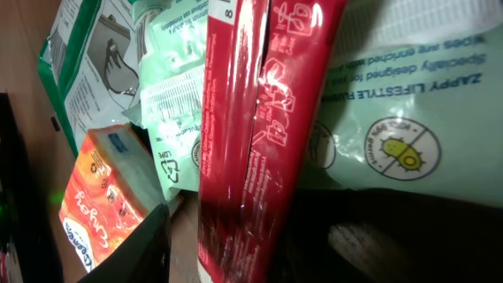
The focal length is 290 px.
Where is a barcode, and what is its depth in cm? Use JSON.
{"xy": [57, 47], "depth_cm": 19.5}
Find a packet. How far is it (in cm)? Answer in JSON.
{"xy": [112, 193], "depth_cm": 11.6}
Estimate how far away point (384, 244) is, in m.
0.07
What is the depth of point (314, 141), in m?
0.06
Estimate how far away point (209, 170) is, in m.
0.07
